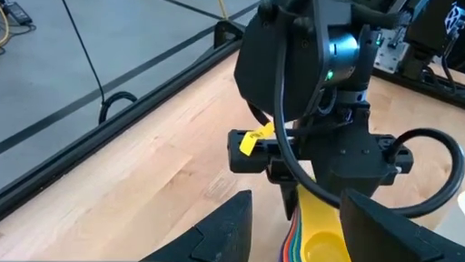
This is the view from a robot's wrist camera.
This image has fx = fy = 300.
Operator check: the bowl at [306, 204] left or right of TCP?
right
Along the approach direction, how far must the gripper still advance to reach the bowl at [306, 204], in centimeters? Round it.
14 centimeters
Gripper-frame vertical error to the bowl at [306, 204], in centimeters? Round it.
down 8 centimeters
